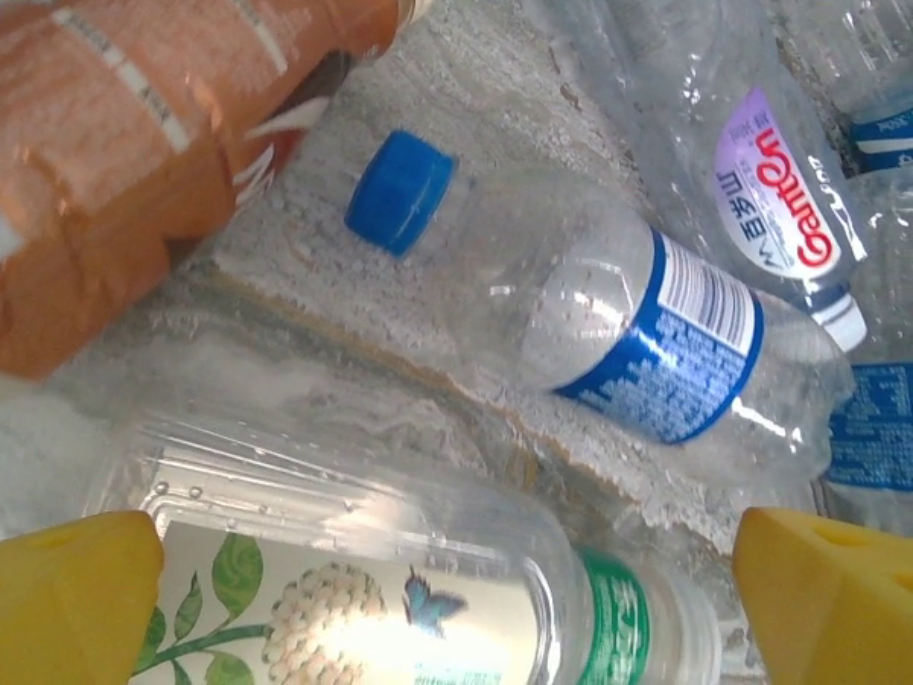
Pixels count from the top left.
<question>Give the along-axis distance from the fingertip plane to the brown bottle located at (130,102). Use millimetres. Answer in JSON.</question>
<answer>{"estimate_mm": 41}</answer>
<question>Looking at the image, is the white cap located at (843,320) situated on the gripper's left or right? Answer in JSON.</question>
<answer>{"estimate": "right"}</answer>
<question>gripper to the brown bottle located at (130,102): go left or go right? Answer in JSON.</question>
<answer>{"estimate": "left"}</answer>
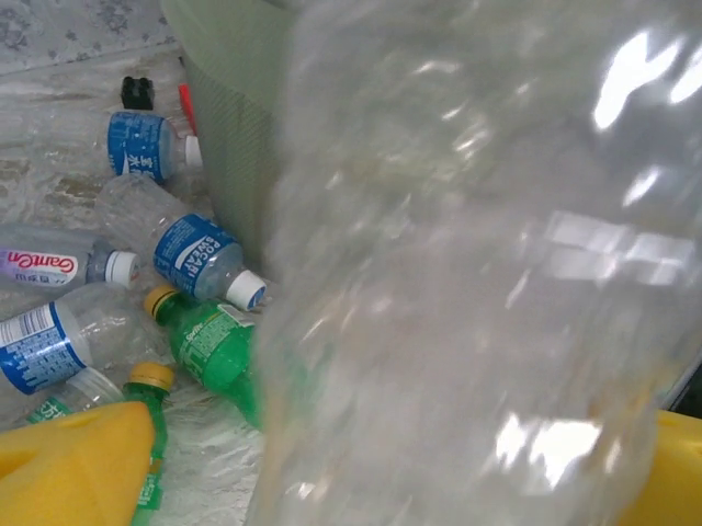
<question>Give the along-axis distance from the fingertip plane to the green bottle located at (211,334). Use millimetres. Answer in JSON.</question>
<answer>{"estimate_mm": 196}</answer>
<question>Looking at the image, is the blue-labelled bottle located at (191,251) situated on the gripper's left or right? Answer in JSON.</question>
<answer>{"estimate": "left"}</answer>
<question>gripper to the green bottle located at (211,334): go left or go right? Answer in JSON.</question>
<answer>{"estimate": "left"}</answer>
